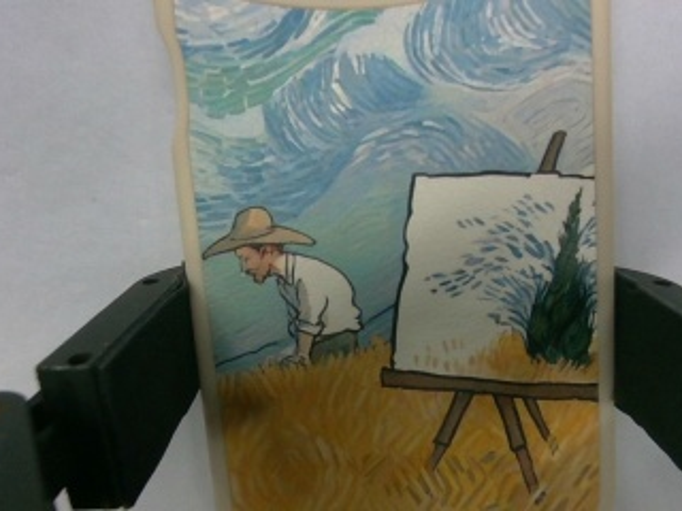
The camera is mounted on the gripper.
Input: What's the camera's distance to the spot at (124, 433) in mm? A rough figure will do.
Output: Roughly 63 millimetres
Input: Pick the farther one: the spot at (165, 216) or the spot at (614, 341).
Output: The spot at (165, 216)
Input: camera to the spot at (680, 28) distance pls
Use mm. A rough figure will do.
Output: Roughly 90 millimetres
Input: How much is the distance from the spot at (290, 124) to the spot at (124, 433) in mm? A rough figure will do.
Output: Roughly 52 millimetres
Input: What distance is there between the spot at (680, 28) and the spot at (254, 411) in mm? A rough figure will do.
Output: Roughly 111 millimetres
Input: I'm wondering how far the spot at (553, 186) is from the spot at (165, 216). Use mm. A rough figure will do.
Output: Roughly 77 millimetres
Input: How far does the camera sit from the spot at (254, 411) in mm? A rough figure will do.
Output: Roughly 81 millimetres
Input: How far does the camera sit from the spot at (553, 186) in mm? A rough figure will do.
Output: Roughly 76 millimetres
